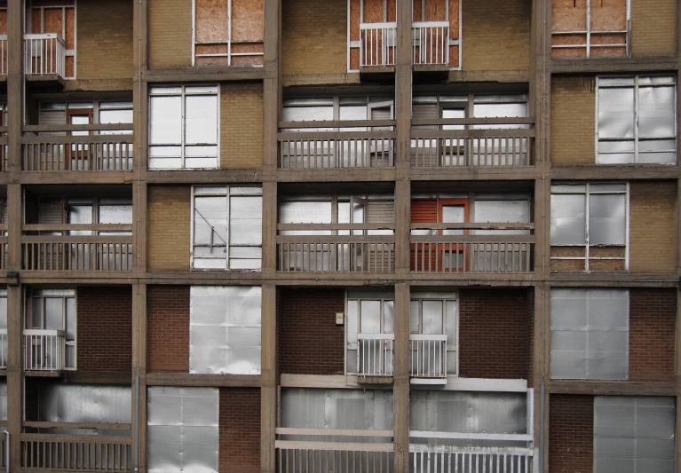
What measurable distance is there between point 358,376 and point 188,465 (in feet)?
14.4

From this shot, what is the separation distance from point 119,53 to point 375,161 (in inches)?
279

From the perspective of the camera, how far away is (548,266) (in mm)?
10477

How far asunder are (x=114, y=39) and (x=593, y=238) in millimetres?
12607

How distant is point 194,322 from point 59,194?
4.96 m

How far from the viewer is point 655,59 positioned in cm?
1044

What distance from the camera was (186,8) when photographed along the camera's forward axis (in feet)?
36.6

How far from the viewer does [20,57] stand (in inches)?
445

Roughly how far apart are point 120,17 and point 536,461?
14.5 meters

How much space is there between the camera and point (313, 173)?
35.5 ft

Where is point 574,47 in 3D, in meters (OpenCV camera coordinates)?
(5.41, -4.37, 10.88)

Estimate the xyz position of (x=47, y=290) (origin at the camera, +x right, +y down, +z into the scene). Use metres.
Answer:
(-7.35, 1.36, 11.82)

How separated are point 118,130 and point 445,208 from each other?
8409 mm

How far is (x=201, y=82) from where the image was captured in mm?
11047

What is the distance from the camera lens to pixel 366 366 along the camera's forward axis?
36.8 feet

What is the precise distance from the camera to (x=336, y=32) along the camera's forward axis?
11656mm

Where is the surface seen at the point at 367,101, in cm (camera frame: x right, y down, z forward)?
(67, -339, 1183)

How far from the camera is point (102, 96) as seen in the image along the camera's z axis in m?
12.1
